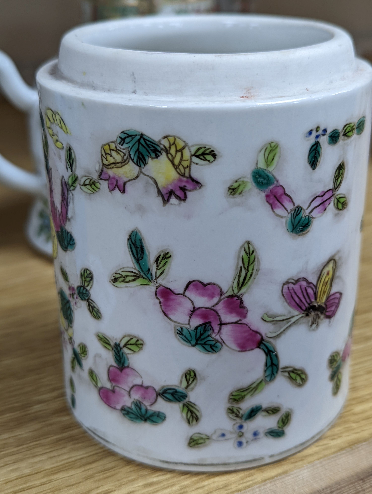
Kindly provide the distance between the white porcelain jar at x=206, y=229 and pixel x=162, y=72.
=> 1.8 inches.
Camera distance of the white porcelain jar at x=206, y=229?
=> 10.2 inches.
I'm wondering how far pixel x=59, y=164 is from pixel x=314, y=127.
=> 3.0 inches.
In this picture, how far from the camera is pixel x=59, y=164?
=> 10.8 inches.
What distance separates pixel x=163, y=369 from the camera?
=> 10.9 inches.
